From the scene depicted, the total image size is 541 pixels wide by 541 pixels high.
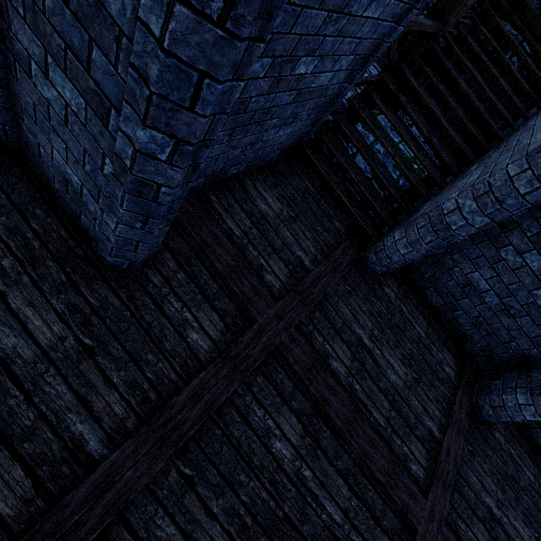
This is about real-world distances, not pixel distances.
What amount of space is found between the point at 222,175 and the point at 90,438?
2991 mm

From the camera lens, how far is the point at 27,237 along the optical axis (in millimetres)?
2551

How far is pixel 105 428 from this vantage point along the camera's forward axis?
233cm

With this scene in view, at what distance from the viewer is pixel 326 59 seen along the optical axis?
2961mm

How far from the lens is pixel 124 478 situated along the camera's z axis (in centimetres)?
224

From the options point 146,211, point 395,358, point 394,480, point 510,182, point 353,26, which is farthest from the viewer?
point 395,358

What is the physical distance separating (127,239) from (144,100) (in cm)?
124

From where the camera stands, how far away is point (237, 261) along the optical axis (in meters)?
3.54

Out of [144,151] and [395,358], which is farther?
[395,358]

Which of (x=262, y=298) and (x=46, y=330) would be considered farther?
(x=262, y=298)

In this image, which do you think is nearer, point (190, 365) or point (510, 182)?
point (190, 365)

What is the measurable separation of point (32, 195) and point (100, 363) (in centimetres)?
164

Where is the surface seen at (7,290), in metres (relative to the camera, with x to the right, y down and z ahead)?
(-2.05, 0.16, 2.34)

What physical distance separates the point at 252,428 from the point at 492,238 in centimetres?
414

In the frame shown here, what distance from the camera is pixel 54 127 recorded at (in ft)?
6.82

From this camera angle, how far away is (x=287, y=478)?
9.52ft

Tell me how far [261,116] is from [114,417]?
307 centimetres

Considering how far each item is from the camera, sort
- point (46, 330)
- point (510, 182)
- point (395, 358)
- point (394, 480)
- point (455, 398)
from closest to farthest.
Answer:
point (46, 330) → point (510, 182) → point (394, 480) → point (395, 358) → point (455, 398)

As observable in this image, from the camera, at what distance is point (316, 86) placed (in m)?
3.35

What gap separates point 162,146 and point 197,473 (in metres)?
2.54

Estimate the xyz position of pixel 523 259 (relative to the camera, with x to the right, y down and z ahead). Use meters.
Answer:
(3.52, -0.15, 4.20)

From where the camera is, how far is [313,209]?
473cm

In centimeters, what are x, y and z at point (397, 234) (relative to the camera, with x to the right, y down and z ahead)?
(186, -53, 441)
